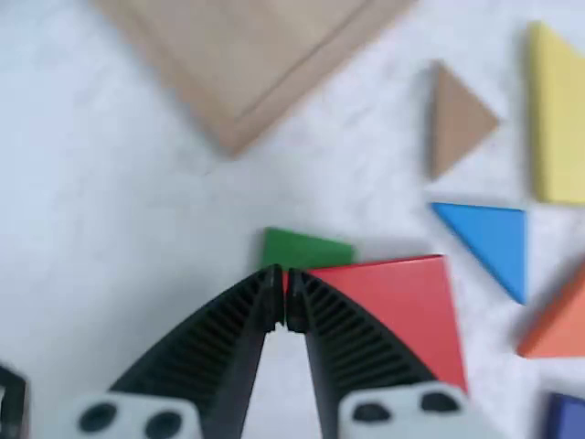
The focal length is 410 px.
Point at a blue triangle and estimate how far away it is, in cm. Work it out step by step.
Location: (494, 241)
Opposite edges: (475, 256), (526, 210)
Size in the image = √((526 - 475)² + (256 - 210)²) = 69 px
Physical size ≈ 2.7 cm
Distance = focal length × physical size / size in the image = 410 × 2.7 / 69 = 16.0 cm
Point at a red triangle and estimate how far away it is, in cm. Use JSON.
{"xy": [393, 312], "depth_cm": 16.6}
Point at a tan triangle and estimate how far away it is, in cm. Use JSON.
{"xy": [457, 120], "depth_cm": 17.6}
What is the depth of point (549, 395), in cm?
16.8
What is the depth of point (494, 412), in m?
0.17
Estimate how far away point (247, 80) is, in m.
0.19
